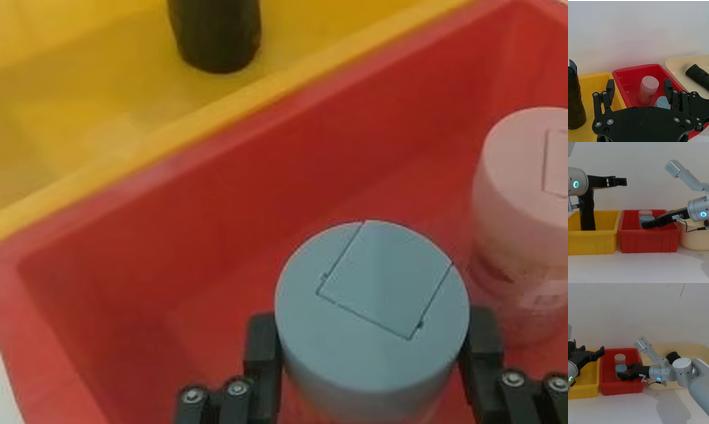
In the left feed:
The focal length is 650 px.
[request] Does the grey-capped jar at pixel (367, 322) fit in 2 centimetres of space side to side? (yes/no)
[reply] no
